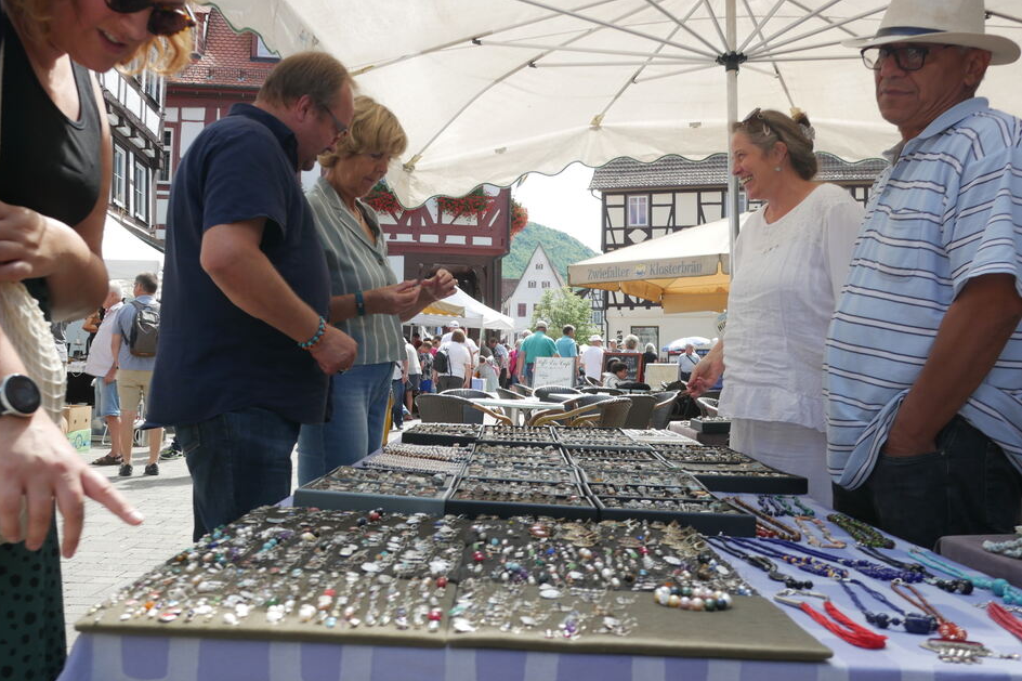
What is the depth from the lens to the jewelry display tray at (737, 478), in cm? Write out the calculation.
Edge pixels: (693, 476), (805, 479)
Physical span parallel to the image plane ≈ 26.5 cm
Span in pixels = √((805 − 693)² + (479 − 476)²) = 112 px
Focal length ≈ 930 px
Distance = focal length × physical span ÷ span in pixels = 930 × 26.5 ÷ 112 = 220.0 cm
